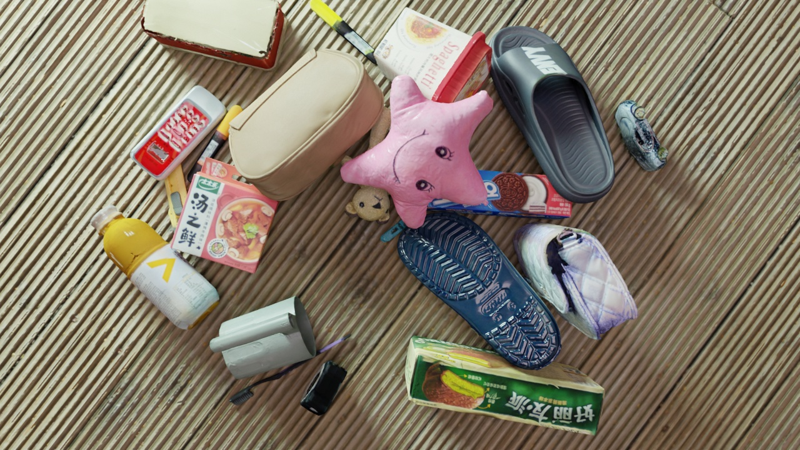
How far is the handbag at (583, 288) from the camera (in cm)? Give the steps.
Edges: (528, 224), (600, 338)
True size ~ 16.8 cm
Apparent size = sqrt((600 - 528)**2 + (338 - 224)**2) = 135 px
Focal length ~ 570 px
Depth = focal length * true size / apparent size = 570 * 16.8 / 135 = 70.9 cm
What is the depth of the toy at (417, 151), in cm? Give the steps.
Edges: (340, 176), (481, 176)
True size ~ 17.0 cm
Apparent size = 481 - 340 = 141 px
Depth = focal length * true size / apparent size = 570 * 17.0 / 141 = 68.7 cm
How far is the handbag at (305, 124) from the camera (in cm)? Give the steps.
Edges: (244, 177), (364, 67)
True size ~ 21.0 cm
Apparent size = sqrt((364 - 244)**2 + (177 - 67)**2) = 163 px
Depth = focal length * true size / apparent size = 570 * 21.0 / 163 = 73.4 cm
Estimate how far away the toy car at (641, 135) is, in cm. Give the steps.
Edges: (621, 102), (658, 169)
True size ~ 10.5 cm
Apparent size = sqrt((658 - 621)**2 + (169 - 102)**2) = 77 px
Depth = focal length * true size / apparent size = 570 * 10.5 / 77 = 77.7 cm
